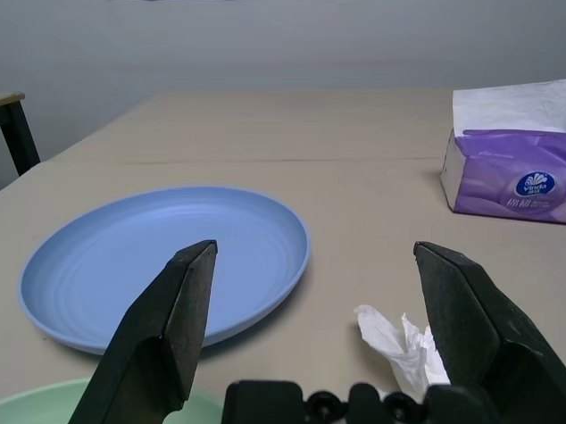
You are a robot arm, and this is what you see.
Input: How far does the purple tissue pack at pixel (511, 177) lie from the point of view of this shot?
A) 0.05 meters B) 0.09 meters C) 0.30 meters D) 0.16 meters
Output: C)
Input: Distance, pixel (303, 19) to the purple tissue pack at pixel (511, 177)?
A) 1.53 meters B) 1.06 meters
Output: B)
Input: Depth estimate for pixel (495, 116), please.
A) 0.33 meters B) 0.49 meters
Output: A)
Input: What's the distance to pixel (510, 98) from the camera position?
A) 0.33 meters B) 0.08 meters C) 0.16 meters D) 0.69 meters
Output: A)
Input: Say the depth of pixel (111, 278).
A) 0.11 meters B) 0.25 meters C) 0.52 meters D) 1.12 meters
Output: B)
